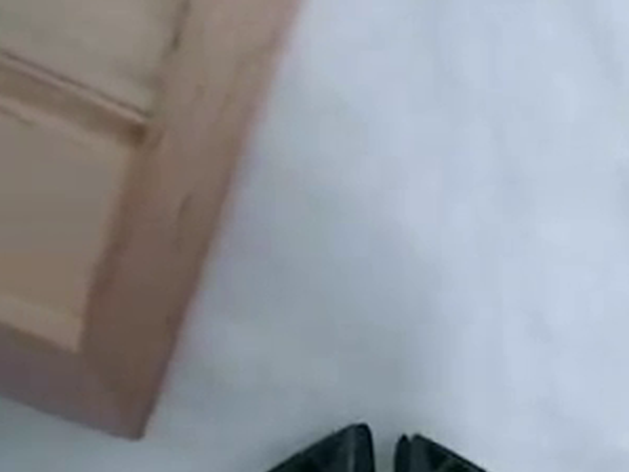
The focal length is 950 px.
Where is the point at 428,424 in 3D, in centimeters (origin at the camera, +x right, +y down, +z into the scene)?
(1.5, 2.5, 12.3)

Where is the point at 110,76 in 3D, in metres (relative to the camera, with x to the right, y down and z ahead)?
(-0.022, -0.017, 0.110)

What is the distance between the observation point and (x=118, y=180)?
0.372 feet

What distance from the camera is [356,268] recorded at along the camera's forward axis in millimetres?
117

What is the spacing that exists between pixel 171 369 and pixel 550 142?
0.056m

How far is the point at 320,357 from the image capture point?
121mm

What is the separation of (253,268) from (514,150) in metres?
0.035

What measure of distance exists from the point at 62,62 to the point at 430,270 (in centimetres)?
4.8

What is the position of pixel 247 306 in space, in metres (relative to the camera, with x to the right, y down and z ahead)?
(-0.008, 0.009, 0.120)

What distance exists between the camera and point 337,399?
12.3 centimetres

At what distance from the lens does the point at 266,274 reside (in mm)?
119

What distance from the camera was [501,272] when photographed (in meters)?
0.115

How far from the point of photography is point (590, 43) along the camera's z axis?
0.105 meters

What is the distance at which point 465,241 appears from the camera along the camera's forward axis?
0.114m

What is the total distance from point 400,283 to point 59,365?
43 millimetres

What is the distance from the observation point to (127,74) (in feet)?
0.361

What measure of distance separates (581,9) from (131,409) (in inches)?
2.87
